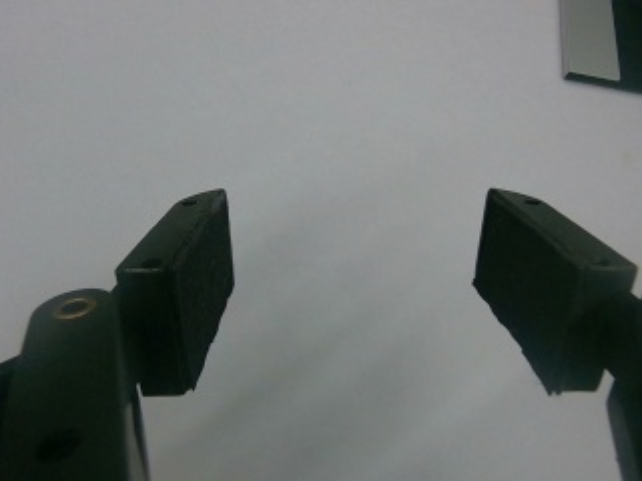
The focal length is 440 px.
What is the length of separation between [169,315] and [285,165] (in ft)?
0.482

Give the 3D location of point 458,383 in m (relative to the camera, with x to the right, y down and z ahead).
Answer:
(0.054, 0.056, 0.169)

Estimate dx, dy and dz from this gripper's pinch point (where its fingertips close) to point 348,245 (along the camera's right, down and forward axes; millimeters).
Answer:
(5, 7, 87)

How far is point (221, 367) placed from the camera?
0.553ft

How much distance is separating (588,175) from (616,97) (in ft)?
0.217

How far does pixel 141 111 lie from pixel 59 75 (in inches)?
2.10

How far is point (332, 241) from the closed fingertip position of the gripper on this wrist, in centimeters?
8.8

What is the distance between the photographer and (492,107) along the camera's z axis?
0.780 feet

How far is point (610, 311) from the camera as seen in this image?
0.244ft

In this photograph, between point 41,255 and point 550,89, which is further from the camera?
point 550,89

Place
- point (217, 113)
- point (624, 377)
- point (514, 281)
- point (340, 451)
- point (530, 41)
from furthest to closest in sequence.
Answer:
point (530, 41) > point (217, 113) > point (340, 451) > point (514, 281) > point (624, 377)

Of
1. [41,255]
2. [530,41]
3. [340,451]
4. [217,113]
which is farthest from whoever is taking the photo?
[530,41]

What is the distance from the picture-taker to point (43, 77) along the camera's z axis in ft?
0.764

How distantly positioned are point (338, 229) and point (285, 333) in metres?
0.053

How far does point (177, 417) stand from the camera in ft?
0.524

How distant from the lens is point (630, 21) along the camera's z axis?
0.888 feet

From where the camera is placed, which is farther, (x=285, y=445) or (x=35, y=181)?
(x=35, y=181)

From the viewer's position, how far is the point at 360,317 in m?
0.180

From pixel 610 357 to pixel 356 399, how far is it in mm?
106

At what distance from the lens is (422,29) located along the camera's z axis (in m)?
0.266

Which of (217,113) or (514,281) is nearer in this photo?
(514,281)

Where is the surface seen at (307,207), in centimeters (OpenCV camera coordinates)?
(-0.6, -1.5, 20.3)

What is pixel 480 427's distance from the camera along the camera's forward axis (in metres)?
0.162

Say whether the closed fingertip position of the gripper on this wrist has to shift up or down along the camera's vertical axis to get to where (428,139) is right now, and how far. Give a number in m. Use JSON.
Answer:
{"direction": "up", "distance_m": 0.048}

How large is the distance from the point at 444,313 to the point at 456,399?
0.035 m

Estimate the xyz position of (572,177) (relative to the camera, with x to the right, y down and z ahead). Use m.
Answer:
(0.128, -0.032, 0.218)

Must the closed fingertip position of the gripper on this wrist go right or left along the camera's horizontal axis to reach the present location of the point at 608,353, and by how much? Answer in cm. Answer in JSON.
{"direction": "right", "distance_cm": 4.4}
